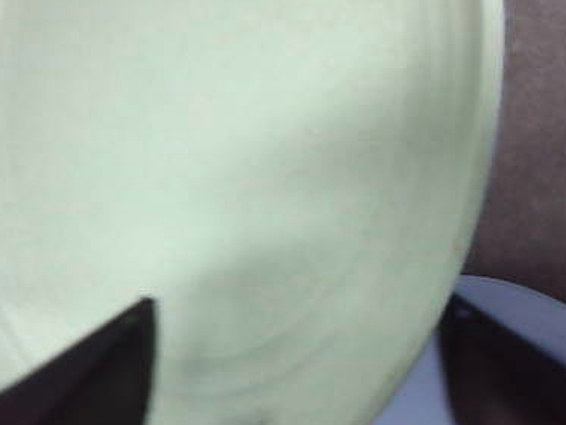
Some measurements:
**Question:** Let me know the depth of the point at [472, 70].
**Answer:** 11.1 centimeters

**Question:** Which one's further back, the point at [387, 97] or the point at [172, 365]?
**Answer:** the point at [172, 365]

**Question:** What's the 3D distance the point at [38, 195] to the point at [387, 97]?
**Answer:** 10.2 centimeters

**Question:** Depth estimate for the point at [38, 195], please.
**Answer:** 18.5 centimeters

**Question:** What depth would a depth sensor at the camera report for the point at [323, 396]?
**Answer:** 12.6 centimeters

**Question:** i need the depth for the point at [553, 421]
**Answer:** 8.6 centimeters

**Question:** Depth of the point at [193, 275] from the viewer?
**Answer:** 16.1 centimeters

